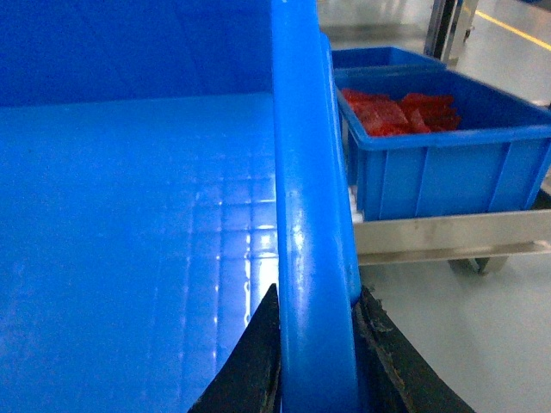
### Please tell me whether the point at (410,178) or the point at (185,237) is farther from the camera.
The point at (410,178), it's more distant.

### I need the actual distance from the point at (185,237) to the point at (410,178), not the on-screen one. In cm, please.
45.5cm or so.

### Where along the depth axis is the point at (348,399), counting from the camera, in cm?
6.8cm.

